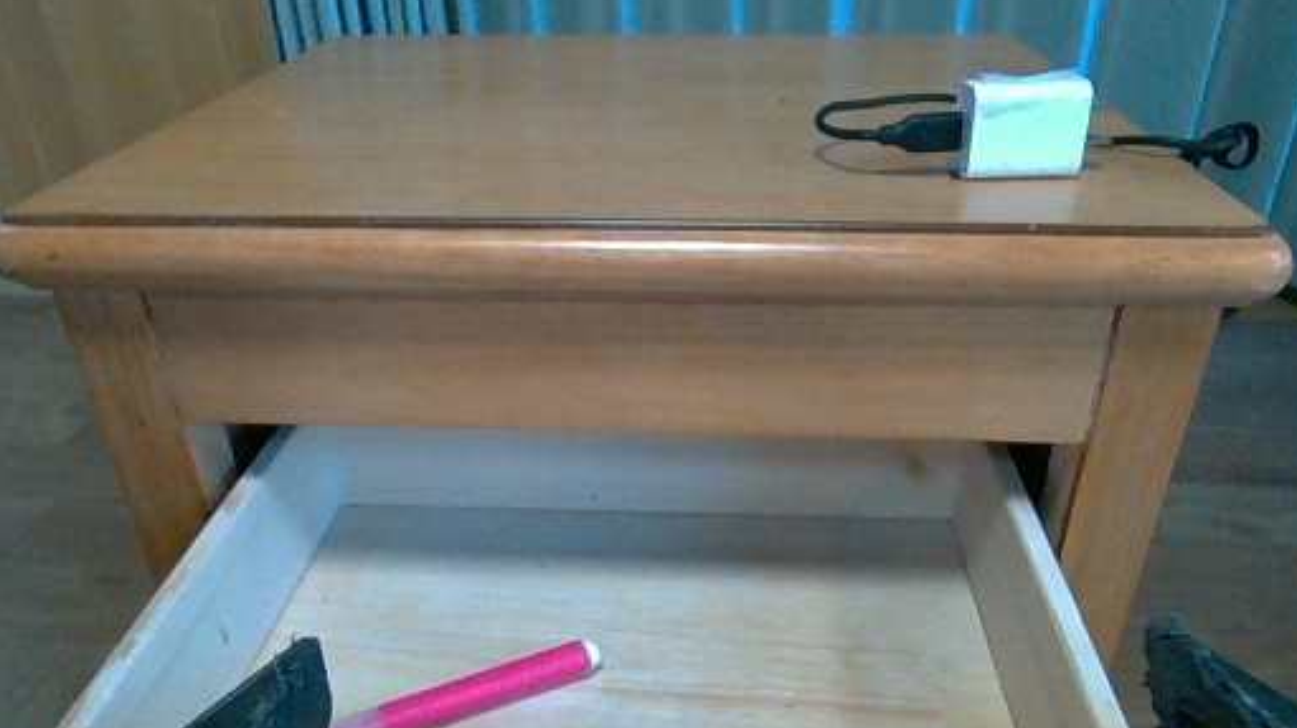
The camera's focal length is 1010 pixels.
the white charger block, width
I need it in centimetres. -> 4.9 cm.
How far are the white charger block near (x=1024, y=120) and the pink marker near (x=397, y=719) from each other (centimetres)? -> 34.2 cm.
